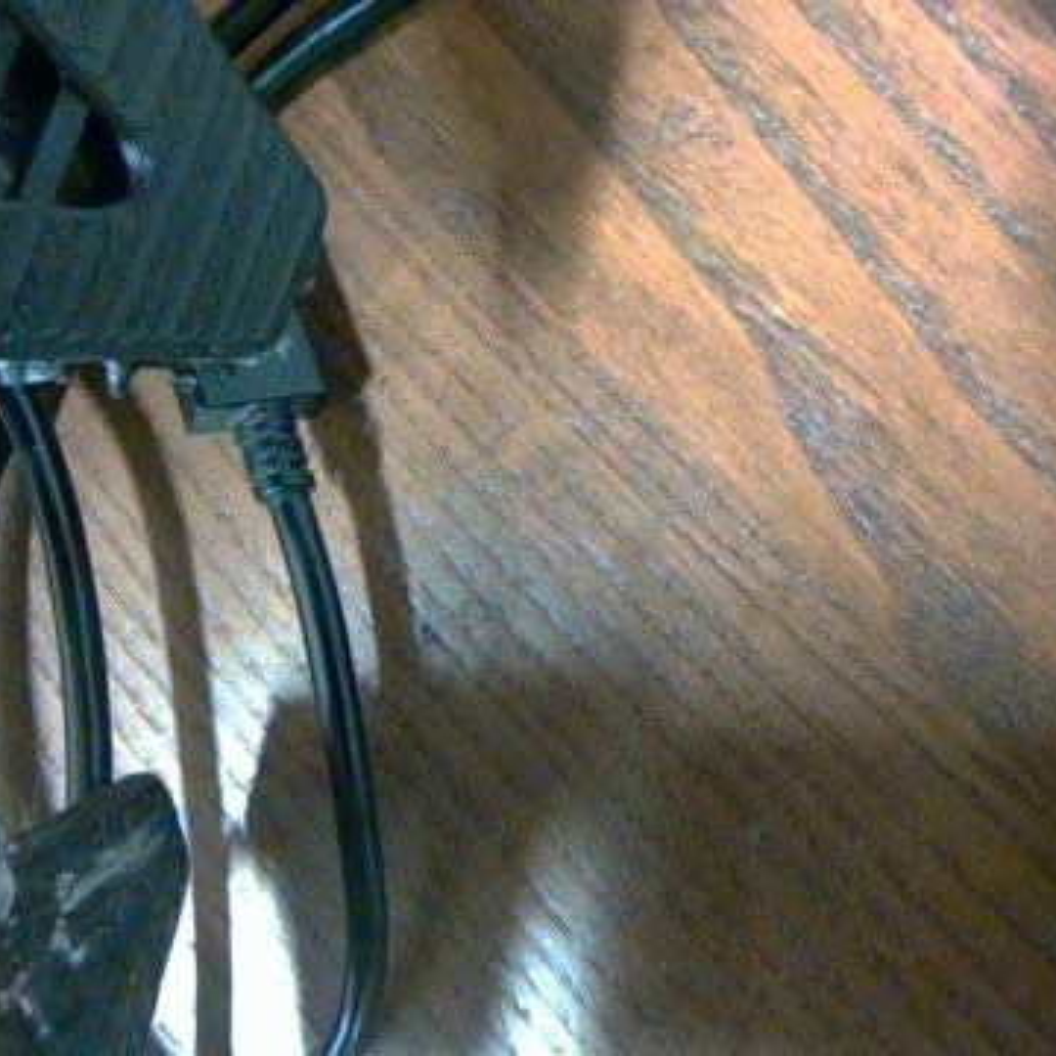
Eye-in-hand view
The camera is 0.10 metres above the work surface.
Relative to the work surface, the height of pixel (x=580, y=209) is 0.00 metres.
